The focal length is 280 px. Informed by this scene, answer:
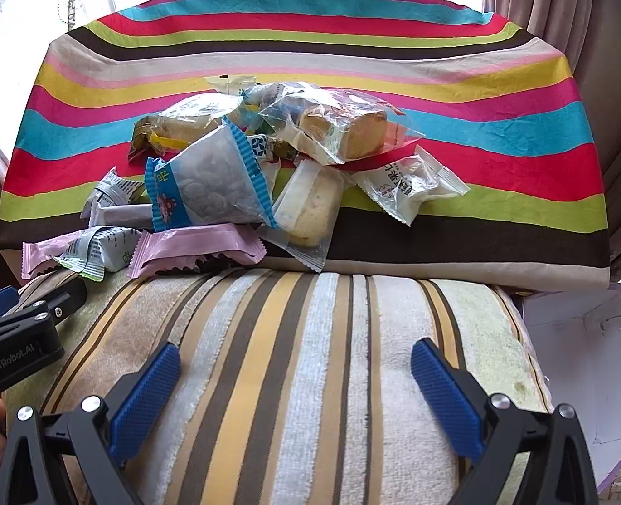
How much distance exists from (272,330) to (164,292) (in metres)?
0.07

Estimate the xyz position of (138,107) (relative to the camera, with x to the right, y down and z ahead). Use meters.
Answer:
(-0.249, -0.217, 0.313)

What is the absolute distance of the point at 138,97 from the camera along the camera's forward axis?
325mm

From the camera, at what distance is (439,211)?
0.701ft

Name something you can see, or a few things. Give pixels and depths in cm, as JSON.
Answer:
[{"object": "pink foil packet", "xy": [198, 247], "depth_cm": 15.5}, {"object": "beige-and-brown striped plush cushion", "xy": [298, 376], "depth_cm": 9.9}, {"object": "rainbow-striped cloth", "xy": [502, 126], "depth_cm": 28.7}]

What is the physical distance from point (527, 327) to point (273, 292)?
21.8 cm

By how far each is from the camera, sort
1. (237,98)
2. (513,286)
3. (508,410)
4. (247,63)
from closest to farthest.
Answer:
1. (508,410)
2. (513,286)
3. (237,98)
4. (247,63)

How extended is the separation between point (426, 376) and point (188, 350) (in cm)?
9.7

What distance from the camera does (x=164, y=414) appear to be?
0.08 metres

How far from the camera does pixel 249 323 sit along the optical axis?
0.12 meters

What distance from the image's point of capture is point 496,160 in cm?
26.1

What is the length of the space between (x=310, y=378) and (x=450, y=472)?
6.5 cm

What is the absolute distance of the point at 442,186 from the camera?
0.651 ft

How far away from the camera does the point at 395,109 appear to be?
0.21 m

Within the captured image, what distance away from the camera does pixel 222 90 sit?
27.0 centimetres

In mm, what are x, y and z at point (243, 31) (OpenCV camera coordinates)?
(-119, -421, 398)

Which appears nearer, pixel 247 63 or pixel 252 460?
pixel 252 460

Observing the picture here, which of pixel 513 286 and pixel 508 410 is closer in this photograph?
pixel 508 410
